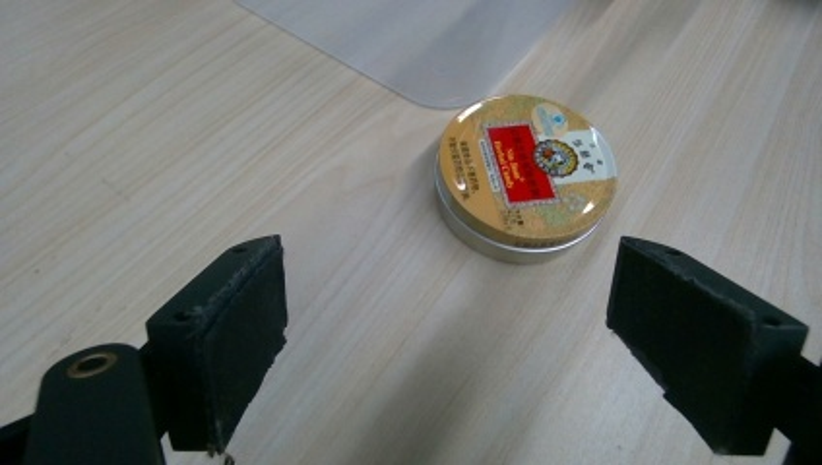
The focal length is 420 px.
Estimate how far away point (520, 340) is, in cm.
15.4
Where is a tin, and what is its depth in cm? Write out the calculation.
Location: (526, 175)
Endpoints: (435, 179), (615, 179)
Apparent size = 615 - 435 = 180 px
Physical size ≈ 7.0 cm
Depth = focal length × physical size / apparent size = 420 × 7.0 / 180 = 16.3 cm
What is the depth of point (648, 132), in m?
0.204
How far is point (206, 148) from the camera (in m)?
0.193
